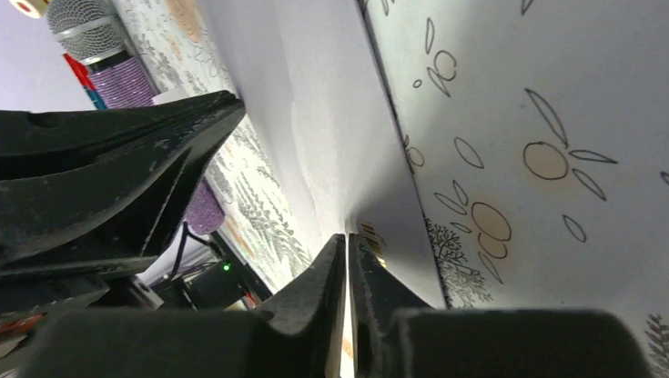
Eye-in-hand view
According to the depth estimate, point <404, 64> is 0.09 m from the camera.
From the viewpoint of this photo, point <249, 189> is 0.27 m away.
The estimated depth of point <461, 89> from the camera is 0.08 m.
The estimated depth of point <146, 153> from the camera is 0.14 m.
